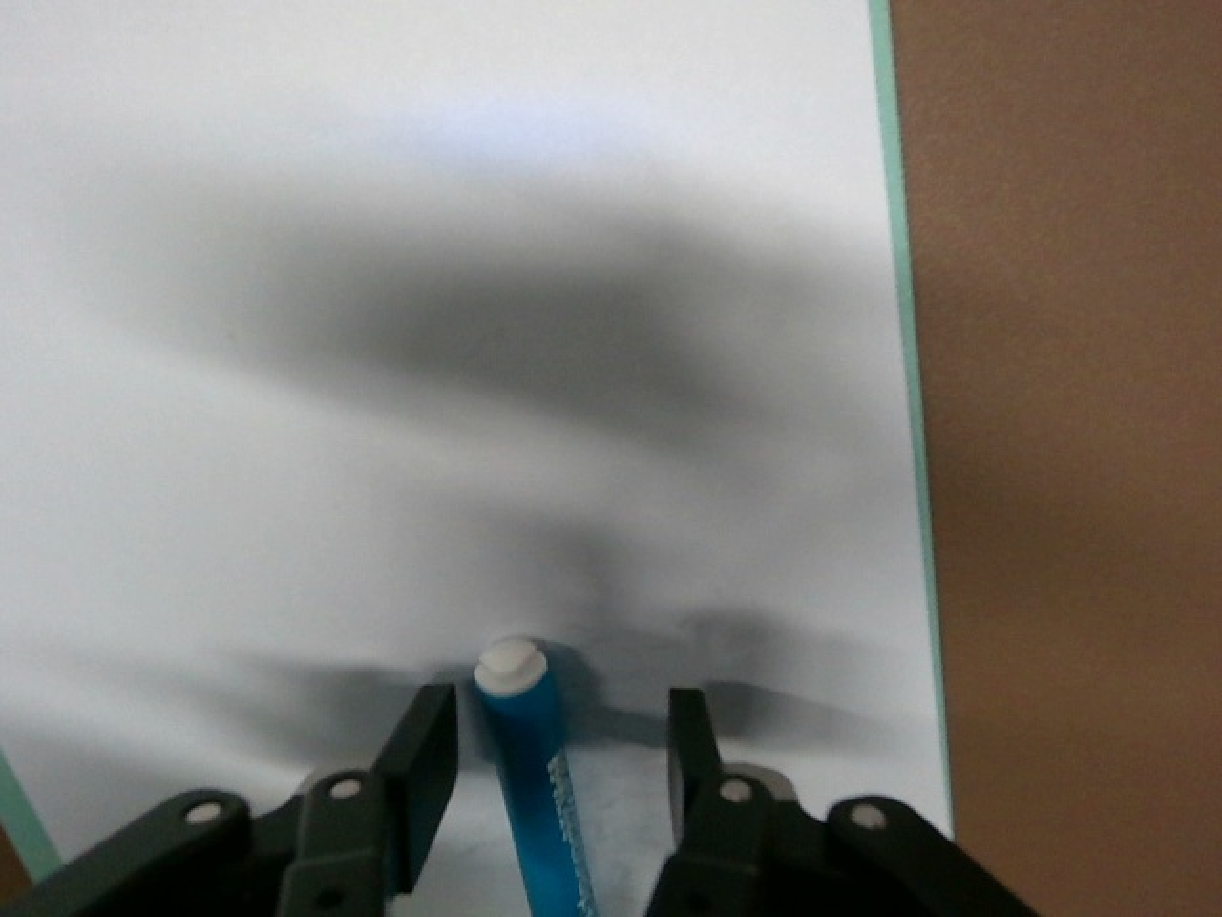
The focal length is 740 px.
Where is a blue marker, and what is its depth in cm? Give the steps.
Pixel: (537, 784)
Edge pixels: (502, 789), (567, 773)
Size in the image = √((567 - 502)² + (789 - 773)²) = 67 px
Real size ≈ 1.4 cm
Distance from the camera = focal length · real size / size in the image = 740 · 1.4 / 67 = 15.5 cm
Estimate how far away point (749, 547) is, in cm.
15.4
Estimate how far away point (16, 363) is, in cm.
14.1
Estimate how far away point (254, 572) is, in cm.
15.4
